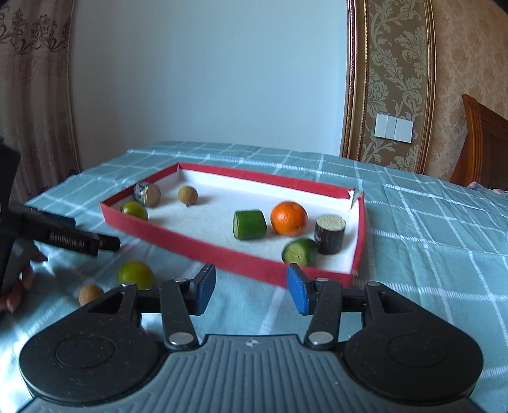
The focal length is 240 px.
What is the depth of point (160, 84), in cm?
82.4
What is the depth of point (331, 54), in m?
0.714
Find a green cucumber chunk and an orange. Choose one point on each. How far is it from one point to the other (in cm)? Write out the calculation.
Green cucumber chunk: pixel (249, 224), depth ≈ 26.1 cm
Orange: pixel (288, 217), depth ≈ 26.5 cm
Gap in the image plane ≈ 4.4 cm
Depth gap = 26.5 − 26.1 = 0.4 cm
Distance = √(gap in the image plane² + depth gap²) = √(4.4² + 0.4²) = 4.4 cm
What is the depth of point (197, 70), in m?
0.795
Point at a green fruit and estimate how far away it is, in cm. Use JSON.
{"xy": [133, 271], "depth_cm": 18.0}
